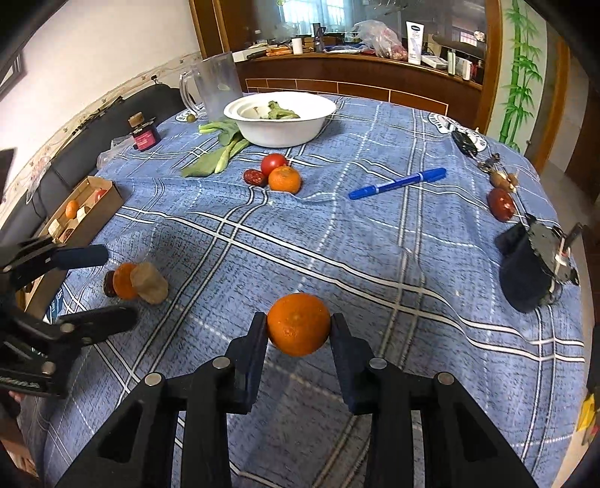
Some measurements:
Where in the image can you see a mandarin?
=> (299, 329)
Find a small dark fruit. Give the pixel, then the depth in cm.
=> (110, 283), 16.9 cm
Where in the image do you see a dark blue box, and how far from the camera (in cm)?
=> I don't see a dark blue box.
